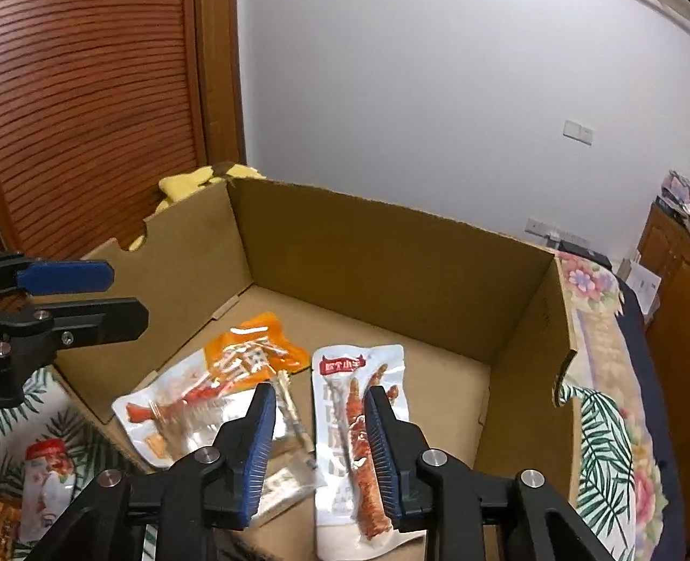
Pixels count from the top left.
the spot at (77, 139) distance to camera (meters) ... 0.56
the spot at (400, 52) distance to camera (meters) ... 1.43
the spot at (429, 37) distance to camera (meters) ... 1.33
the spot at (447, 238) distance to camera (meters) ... 0.25
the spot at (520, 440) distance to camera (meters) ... 0.15
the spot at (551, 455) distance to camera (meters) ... 0.11
